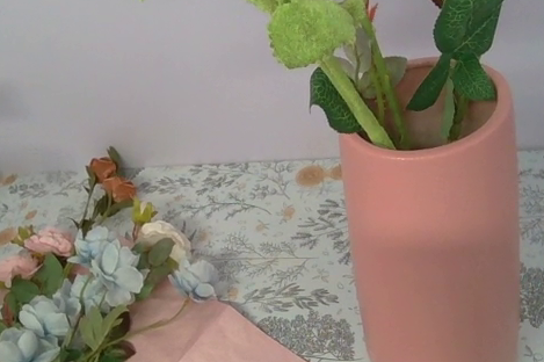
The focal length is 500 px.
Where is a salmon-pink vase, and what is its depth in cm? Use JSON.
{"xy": [433, 201], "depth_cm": 25.4}
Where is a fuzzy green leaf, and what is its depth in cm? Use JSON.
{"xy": [466, 21], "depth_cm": 23.0}
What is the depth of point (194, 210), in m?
0.69
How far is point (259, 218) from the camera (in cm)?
63.9
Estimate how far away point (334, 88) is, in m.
0.24
